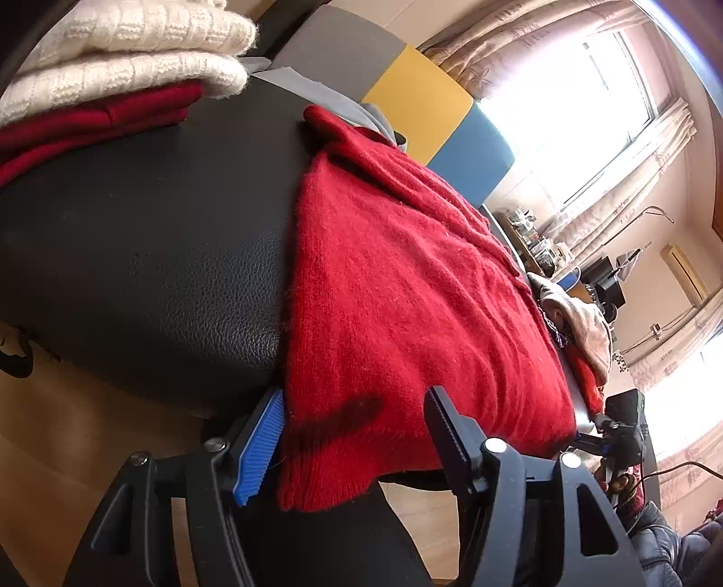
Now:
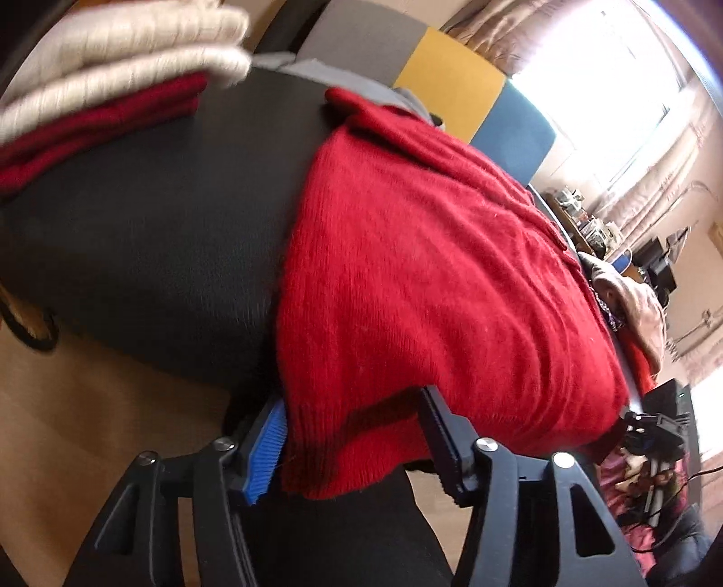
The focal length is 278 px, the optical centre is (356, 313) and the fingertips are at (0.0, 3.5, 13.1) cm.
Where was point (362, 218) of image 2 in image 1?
[351, 258]
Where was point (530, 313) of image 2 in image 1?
[489, 343]
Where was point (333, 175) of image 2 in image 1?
[323, 211]
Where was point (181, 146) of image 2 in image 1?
[169, 160]
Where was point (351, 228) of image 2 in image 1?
[344, 270]
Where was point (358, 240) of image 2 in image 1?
[350, 283]
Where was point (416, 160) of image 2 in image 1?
[389, 191]
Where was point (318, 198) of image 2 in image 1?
[315, 237]
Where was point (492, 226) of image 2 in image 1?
[455, 260]
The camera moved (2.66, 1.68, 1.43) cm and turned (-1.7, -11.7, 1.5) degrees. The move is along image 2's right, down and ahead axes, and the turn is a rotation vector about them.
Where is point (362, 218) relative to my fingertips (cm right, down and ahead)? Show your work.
Same point in image 1: (351, 258)
Lens distortion: small
With the camera's turn undone = (351, 258) rotated by (1.7, 11.7, -1.5) degrees = (407, 248)
Shift in x = 407 - 362 = 45 px
Pixels from centre = 407 - 356 = 51 px
Depth = (focal length * move right - pixels from centre * move ahead) / shift = (278 * 2.66 - 51 * 1.43) / 45 = (739.48 - 72.93) / 45 = 666.55 / 45 = 14.8 cm
Right of the camera ~ 0.4 cm
Down from the camera ~ -5.3 cm
Offset = (right, down, depth) - fingertips = (0.4, -5.3, 14.8) - (0.0, 3.5, 13.1) = (0.4, -8.8, 1.7) cm
Would closing now pinch that exact spot? no
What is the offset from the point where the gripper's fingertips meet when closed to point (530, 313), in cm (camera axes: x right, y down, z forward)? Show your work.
Same point in image 1: (489, 343)
Lens distortion: too large to triangulate
Depth by eye ~ 17.8 cm
Right of the camera ~ 13.0 cm
Down from the camera ~ 0.0 cm
Offset = (right, down, depth) - fingertips = (13.0, 0.0, 17.8) - (0.0, 3.5, 13.1) = (13.0, -3.5, 4.7) cm
Would closing now pinch that exact spot? no
